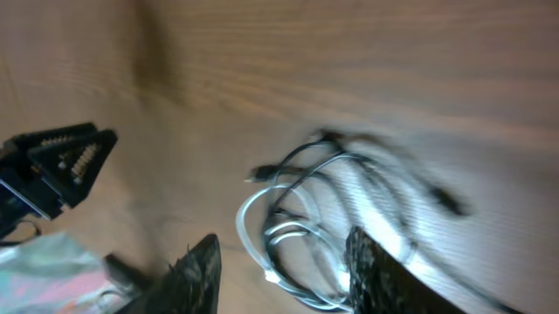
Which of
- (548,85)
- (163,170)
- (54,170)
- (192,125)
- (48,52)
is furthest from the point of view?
(48,52)

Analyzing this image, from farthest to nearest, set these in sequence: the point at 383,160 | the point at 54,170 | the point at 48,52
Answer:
the point at 48,52 → the point at 54,170 → the point at 383,160

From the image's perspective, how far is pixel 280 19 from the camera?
0.835 ft

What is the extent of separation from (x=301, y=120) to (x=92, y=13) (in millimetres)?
387

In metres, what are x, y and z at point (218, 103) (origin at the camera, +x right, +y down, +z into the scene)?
(-0.067, -0.061, 0.328)

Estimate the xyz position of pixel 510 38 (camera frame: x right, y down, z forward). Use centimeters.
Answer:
(14.3, -7.2, 17.2)

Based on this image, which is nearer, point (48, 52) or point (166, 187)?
point (166, 187)

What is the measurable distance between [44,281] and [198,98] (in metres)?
0.98

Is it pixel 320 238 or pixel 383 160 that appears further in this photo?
pixel 320 238

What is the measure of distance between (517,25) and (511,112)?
0.05m

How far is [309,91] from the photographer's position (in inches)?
10.16

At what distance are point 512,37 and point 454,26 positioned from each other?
0.106ft

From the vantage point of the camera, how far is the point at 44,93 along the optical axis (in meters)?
0.63

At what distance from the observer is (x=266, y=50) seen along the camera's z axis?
0.27 m

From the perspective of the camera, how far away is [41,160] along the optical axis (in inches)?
11.36

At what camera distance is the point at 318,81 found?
251 mm

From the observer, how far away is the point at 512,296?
21.1cm

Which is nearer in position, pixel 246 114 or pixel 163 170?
pixel 246 114

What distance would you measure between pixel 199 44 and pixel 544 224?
0.34 m

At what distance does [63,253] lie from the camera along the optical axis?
3.053 feet

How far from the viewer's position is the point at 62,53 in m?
0.52

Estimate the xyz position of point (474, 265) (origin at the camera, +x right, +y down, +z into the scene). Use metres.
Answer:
(0.155, 0.086, 0.220)
